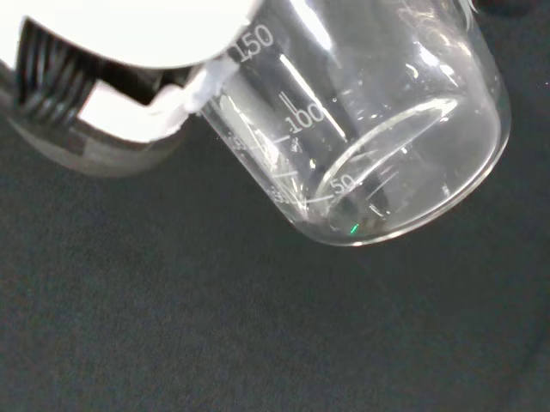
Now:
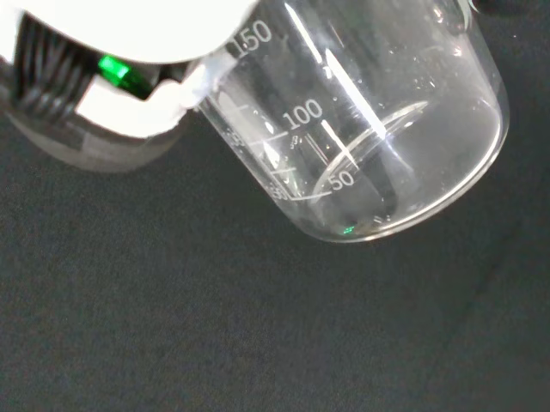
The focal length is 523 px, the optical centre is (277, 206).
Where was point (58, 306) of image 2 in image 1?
[58, 361]
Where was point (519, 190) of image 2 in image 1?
out of view
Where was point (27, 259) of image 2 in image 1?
[30, 309]
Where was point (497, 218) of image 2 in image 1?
out of view
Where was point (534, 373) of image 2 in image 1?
out of view
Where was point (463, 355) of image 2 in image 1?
out of view
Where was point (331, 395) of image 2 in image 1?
out of view
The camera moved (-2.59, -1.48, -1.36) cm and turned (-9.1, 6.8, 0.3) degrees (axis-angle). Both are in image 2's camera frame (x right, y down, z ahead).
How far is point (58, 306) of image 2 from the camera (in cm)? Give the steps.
In image 1: (58, 361)
Lens distortion: small
With the camera's turn undone = (58, 361) rotated by (9.1, -6.8, -0.3) degrees = (-9, 282)
Parallax in x = -9 - 58 = -67 px
Pixels from centre = -9 - 277 = -286 px
Depth = (focal length * move right - pixels from centre * move ahead) / parallax = (523 * (-2.59) - (-286) * (-1.36)) / (-67) = (-1354.57 - 388.96) / (-67) = -1743.53 / (-67) = 26.0 cm
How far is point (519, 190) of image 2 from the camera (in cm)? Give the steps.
In image 1: out of view, so can't triangulate
Depth by eye: about 32.2 cm
